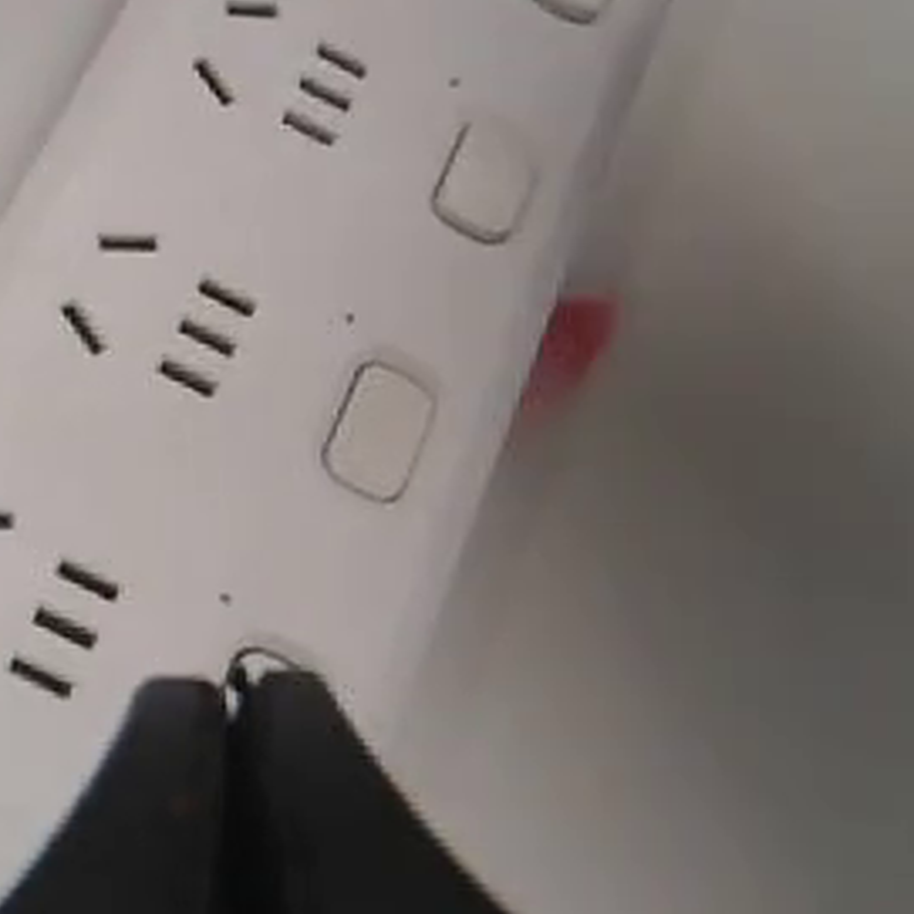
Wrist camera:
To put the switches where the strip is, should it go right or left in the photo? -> Left
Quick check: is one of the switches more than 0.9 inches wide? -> No
